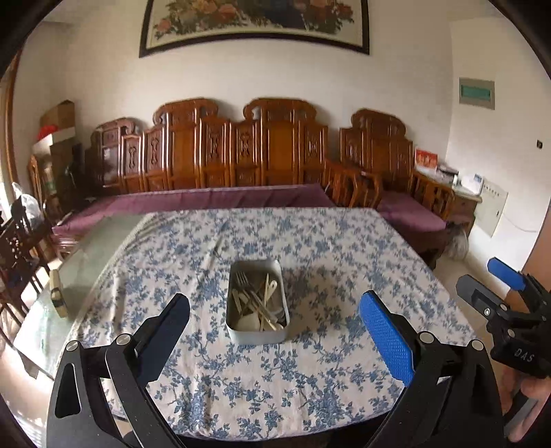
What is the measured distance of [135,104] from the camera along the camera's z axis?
1170 millimetres

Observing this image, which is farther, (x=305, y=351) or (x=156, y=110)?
(x=156, y=110)

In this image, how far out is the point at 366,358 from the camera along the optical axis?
1.132 ft

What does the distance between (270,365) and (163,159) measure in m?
1.54

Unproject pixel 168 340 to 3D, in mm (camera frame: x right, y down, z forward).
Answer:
(-51, 50, 83)

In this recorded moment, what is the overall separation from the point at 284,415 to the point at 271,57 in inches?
70.88

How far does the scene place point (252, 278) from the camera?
536 millimetres

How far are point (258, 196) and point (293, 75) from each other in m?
0.94

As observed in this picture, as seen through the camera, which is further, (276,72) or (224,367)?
(276,72)

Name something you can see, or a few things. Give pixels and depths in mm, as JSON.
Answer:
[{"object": "fork", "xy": [243, 279], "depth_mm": 519}, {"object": "grey metal tin", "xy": [257, 336], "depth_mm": 361}, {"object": "purple cushion", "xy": [207, 202], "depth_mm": 1223}, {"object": "thin pale stick", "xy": [266, 286], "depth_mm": 502}, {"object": "blue-flowered tablecloth", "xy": [327, 248], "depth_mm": 669}]

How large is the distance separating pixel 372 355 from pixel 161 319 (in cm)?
42.1

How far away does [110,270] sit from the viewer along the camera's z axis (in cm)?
51.7

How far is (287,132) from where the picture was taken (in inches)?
53.96

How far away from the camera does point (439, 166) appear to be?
1454mm

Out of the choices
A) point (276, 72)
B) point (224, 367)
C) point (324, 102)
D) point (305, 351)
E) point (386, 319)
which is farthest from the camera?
point (324, 102)

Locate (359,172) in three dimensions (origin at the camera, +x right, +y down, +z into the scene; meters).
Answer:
(0.453, -0.333, 1.041)

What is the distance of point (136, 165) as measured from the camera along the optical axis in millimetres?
1342

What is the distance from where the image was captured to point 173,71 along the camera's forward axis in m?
1.10
